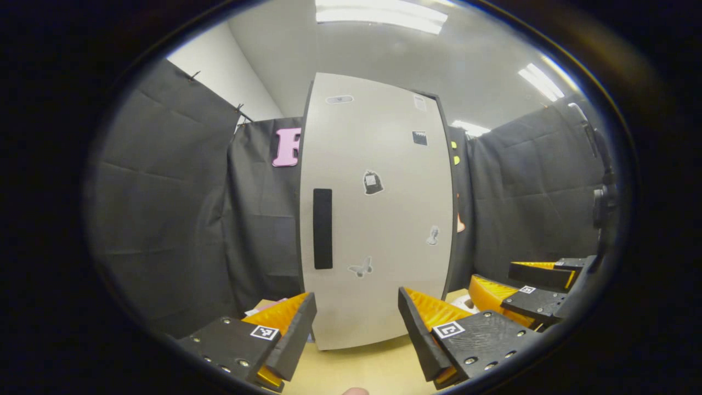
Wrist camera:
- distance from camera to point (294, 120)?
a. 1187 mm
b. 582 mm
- a
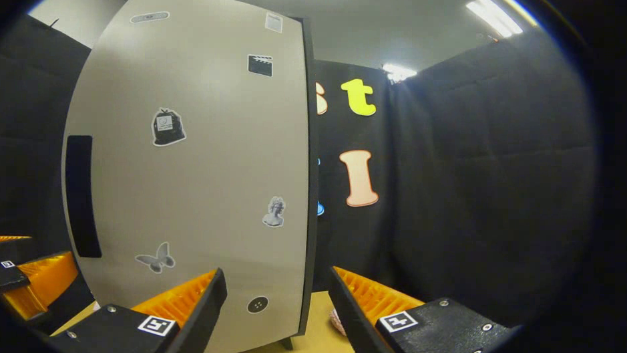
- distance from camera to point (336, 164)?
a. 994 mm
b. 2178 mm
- a
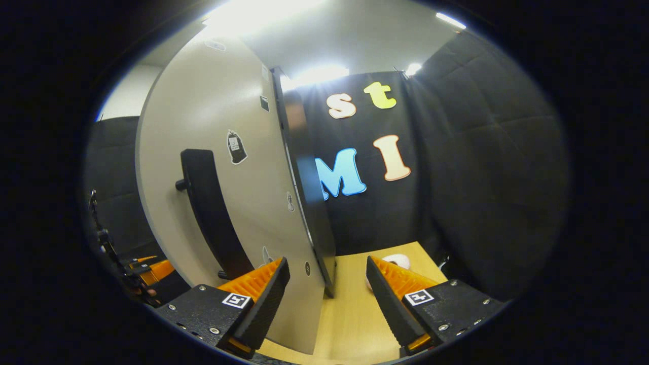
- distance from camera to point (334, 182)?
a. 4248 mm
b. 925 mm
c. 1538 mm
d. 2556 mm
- b
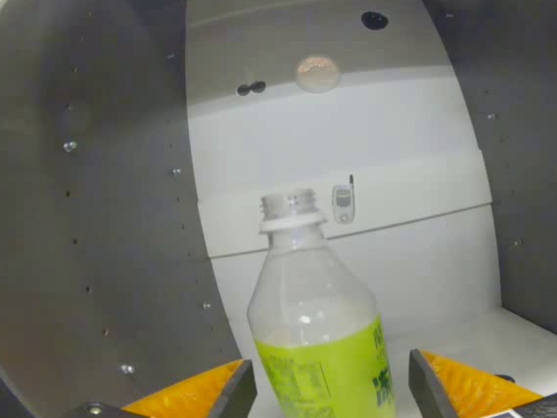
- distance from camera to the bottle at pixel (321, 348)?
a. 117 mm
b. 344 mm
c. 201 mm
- a
